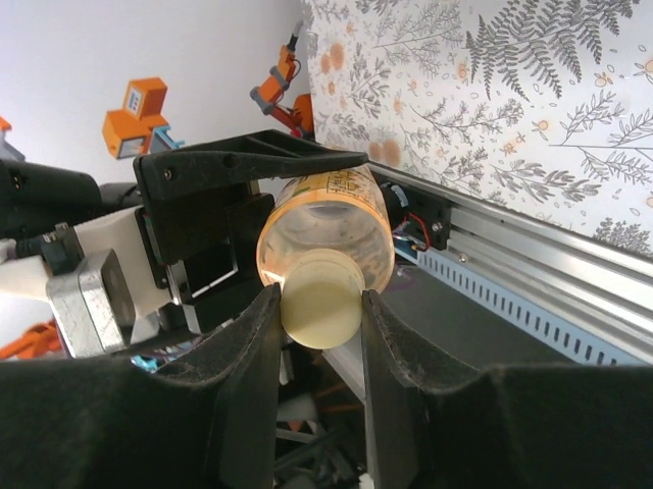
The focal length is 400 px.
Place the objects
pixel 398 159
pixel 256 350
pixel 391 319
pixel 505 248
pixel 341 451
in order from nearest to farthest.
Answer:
pixel 256 350, pixel 391 319, pixel 505 248, pixel 398 159, pixel 341 451

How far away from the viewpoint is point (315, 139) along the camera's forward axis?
75.6 cm

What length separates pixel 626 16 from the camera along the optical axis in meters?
0.279

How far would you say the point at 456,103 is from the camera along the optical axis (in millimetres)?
435

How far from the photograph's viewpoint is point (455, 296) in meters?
0.536

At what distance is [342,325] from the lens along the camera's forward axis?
13.7 cm

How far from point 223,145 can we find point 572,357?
38.9 cm

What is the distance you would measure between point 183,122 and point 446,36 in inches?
18.14

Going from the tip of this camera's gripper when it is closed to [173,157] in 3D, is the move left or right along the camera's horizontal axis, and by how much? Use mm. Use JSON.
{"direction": "left", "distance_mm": 77}

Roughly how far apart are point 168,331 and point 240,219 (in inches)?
13.82

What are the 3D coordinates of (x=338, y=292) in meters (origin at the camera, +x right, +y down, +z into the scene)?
(0.003, 0.017, 0.135)

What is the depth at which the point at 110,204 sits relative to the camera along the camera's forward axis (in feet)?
0.898

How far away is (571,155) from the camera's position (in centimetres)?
34.1

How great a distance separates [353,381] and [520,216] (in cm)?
67.2

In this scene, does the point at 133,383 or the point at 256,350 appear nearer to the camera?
the point at 133,383

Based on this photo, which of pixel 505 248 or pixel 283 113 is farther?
pixel 283 113

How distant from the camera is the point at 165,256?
0.221 metres

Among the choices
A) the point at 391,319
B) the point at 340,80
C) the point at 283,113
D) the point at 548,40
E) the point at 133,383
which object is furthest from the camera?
the point at 283,113

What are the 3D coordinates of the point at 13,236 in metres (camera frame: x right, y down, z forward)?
(-0.175, -0.003, 0.221)

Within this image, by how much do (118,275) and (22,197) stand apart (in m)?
0.081

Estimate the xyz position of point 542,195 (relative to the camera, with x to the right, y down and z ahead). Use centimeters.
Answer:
(20.2, -4.5, 37.8)

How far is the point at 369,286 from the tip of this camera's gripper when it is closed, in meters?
0.041

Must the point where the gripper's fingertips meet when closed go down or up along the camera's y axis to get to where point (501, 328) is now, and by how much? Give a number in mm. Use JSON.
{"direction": "down", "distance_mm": 83}

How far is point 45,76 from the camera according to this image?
1.881 feet

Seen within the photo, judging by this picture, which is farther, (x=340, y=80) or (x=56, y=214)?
(x=340, y=80)

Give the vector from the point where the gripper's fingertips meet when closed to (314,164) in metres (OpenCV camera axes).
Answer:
(-0.006, -0.064, 0.079)

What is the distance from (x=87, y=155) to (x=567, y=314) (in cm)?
69.6
